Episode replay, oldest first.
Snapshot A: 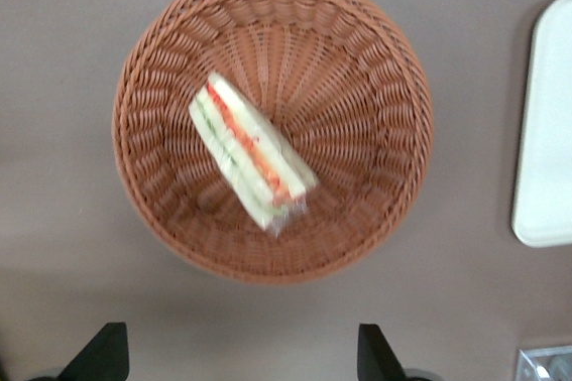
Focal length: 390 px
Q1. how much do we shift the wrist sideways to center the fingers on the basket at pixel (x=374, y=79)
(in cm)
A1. 10.8 cm right.

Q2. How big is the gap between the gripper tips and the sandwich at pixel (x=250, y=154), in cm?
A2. 18.1 cm.

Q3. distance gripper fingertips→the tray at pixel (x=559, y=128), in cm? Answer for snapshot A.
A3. 42.0 cm.

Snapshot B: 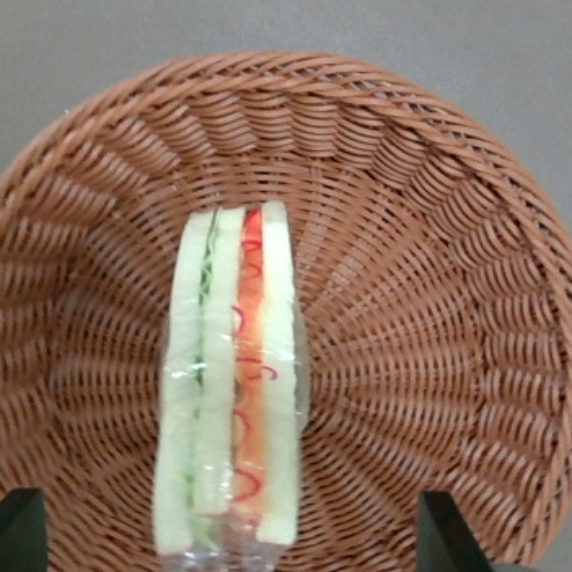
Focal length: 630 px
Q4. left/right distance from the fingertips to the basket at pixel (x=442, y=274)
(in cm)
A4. 9.2 cm right.

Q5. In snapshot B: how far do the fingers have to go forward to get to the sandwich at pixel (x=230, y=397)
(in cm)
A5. 6.9 cm.

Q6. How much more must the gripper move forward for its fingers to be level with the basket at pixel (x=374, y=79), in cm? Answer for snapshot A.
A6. 23.5 cm.

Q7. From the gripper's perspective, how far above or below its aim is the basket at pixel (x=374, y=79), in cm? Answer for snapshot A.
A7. 13.5 cm up.

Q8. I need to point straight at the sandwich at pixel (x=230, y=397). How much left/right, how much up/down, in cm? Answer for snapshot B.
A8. 0.7 cm left, then 0.5 cm up.

